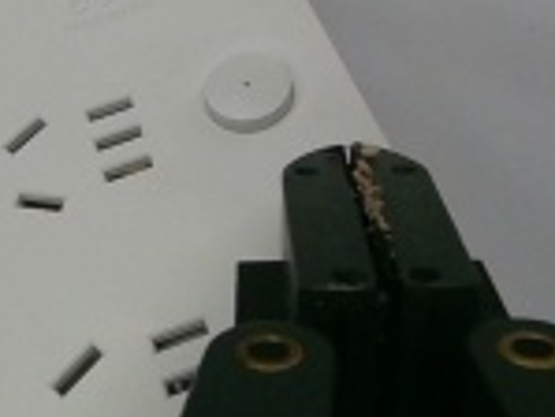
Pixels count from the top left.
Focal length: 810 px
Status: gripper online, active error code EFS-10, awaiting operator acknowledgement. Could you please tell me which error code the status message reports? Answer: The active error code is EFS-10.
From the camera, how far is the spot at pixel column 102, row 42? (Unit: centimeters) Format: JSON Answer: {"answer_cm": 14.0}
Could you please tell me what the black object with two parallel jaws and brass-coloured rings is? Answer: A robot gripper
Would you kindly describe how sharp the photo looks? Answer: Rather blurry and low-resolution
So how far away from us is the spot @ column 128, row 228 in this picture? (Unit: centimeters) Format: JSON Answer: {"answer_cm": 12.2}
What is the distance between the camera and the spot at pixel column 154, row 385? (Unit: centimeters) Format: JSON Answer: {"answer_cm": 10.9}
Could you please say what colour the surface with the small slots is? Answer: White or light grey
